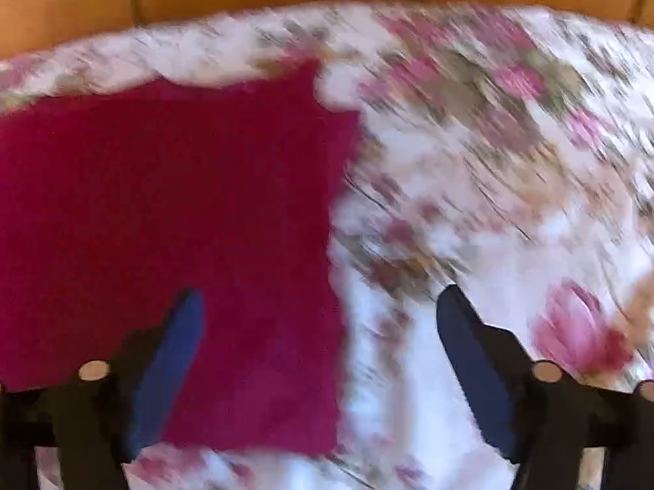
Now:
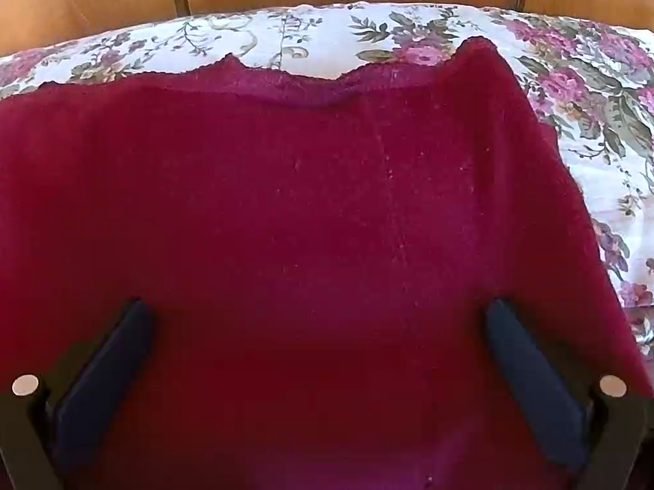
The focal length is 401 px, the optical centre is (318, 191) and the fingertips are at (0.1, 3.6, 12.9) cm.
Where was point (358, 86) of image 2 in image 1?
[224, 96]
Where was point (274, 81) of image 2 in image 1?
[185, 92]
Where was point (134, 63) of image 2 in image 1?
[100, 74]
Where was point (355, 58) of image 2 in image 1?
[246, 67]
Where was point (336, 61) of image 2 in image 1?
[232, 71]
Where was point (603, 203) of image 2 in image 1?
[401, 164]
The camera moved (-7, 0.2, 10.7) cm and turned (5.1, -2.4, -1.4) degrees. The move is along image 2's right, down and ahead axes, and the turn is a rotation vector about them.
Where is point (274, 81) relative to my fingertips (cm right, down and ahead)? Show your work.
Match in image 1: (185, 92)
Lens distortion: too large to triangulate
Depth by eye ≈ 17.2 cm
Right of the camera ≈ -2.0 cm
Down from the camera ≈ -4.9 cm
From the fingertips = (right, down, depth) - fingertips = (-2.0, -4.9, 17.2) - (0.1, 3.6, 12.9) = (-2.1, -8.5, 4.3) cm
Would the fingertips close on that exact spot? no
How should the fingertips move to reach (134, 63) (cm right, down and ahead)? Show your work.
Match in image 1: (100, 74)
Lens distortion: too large to triangulate
Depth by eye ≈ 26.5 cm
Right of the camera ≈ -13.8 cm
Down from the camera ≈ -9.6 cm
From the fingertips = (right, down, depth) - fingertips = (-13.8, -9.6, 26.5) - (0.1, 3.6, 12.9) = (-13.9, -13.2, 13.6) cm
Would the fingertips close on that exact spot? no
